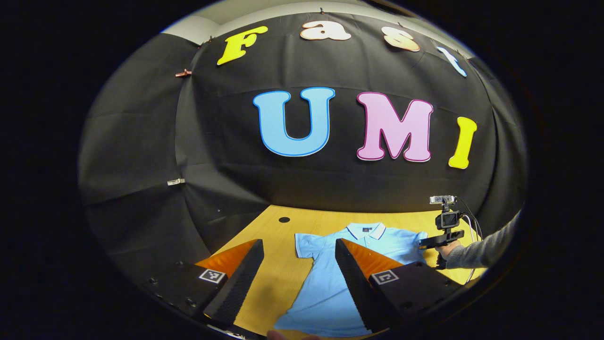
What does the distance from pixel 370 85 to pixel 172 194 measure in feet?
3.38

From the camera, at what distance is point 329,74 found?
19.32 inches

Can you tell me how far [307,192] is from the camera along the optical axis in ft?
2.31

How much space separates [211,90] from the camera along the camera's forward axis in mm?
575

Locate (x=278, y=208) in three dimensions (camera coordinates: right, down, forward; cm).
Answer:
(-12.0, 21.5, 78.1)

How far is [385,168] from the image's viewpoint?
0.56 meters

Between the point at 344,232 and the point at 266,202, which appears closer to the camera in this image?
the point at 344,232

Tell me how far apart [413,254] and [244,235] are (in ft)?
2.15

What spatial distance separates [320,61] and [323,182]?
24.58 inches

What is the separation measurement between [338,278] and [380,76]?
0.85m

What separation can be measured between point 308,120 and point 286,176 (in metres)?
0.30

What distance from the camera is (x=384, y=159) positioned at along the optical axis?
0.55 meters

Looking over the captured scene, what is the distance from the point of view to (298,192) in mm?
717

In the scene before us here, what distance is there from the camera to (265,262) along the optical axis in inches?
15.82

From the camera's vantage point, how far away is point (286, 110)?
0.56 meters

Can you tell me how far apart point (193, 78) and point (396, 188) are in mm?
1254

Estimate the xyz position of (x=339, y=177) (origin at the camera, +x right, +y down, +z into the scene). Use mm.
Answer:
(162, 18, 627)

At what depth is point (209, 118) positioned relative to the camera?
626 mm

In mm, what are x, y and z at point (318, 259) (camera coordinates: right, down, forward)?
(57, 322, 420)

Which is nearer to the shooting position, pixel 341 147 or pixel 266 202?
pixel 341 147

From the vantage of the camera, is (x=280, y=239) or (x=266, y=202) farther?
(x=266, y=202)
